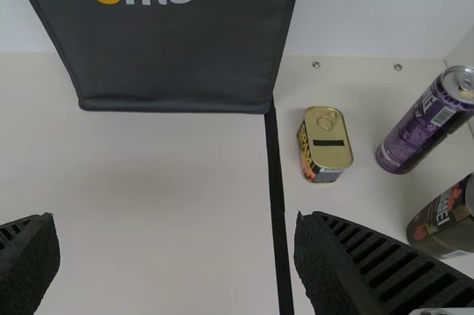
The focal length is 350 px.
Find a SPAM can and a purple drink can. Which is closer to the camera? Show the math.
SPAM can: at (327, 156), depth ≈ 45.5 cm
Purple drink can: at (452, 99), depth ≈ 36.9 cm
Compare the depths: 36.9 < 45.5
Closer to the camera: purple drink can
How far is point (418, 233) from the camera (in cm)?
42.4
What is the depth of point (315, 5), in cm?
51.2
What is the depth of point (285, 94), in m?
0.558
